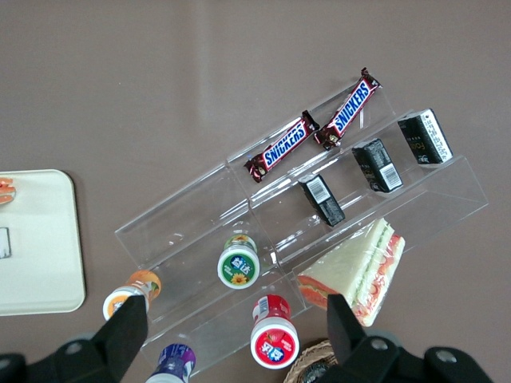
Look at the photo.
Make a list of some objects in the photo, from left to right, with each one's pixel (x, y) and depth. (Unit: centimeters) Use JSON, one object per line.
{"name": "white rectangular tray", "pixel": [43, 273], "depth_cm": 57.1}
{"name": "purple bottle", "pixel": [176, 361], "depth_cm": 39.6}
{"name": "clear plastic tiered tray", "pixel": [181, 238], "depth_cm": 57.0}
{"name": "chocolate bar", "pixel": [261, 163], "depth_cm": 51.3}
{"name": "small black box", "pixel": [315, 188], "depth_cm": 41.7}
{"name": "wicker basket", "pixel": [322, 352], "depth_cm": 54.6}
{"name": "chocolate bar", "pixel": [330, 136], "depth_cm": 50.9}
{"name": "wrapped sandwich", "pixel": [361, 269], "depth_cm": 34.2}
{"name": "chocolate bar", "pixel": [372, 157], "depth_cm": 41.6}
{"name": "chocolate bar", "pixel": [421, 130], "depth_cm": 41.4}

